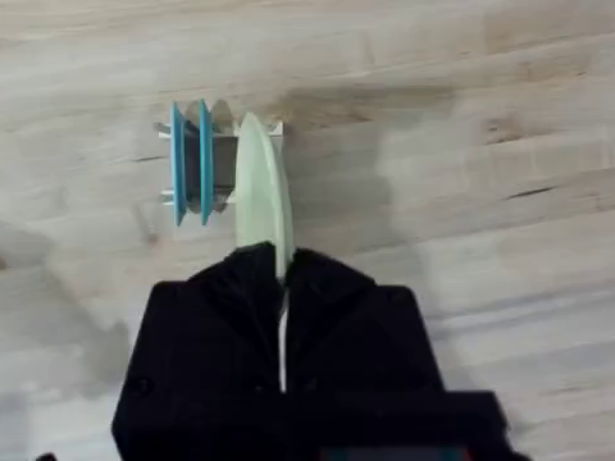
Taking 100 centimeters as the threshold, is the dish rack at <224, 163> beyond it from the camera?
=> nope
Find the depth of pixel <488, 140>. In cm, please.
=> approximately 50.1 centimeters
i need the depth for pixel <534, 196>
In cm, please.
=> approximately 51.3 centimeters
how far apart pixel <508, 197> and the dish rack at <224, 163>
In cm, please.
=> approximately 30.2 centimeters
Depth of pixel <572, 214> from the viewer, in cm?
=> approximately 51.9 centimeters
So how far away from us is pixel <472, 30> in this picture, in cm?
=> approximately 48.5 centimeters
